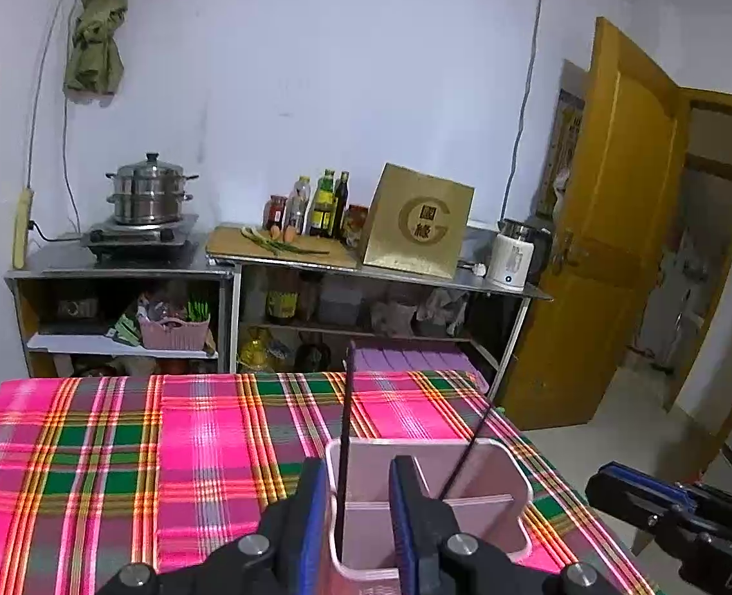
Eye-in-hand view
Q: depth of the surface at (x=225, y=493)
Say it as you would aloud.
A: Three hundred forty-six millimetres
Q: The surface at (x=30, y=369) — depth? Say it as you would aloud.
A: Nine hundred forty-eight millimetres
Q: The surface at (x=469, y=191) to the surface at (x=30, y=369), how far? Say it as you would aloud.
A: One thousand five hundred thirty-seven millimetres
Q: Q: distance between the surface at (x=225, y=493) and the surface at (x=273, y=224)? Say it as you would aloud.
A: One thousand two hundred thirty-one millimetres
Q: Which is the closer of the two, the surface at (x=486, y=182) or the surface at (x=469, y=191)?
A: The surface at (x=469, y=191)
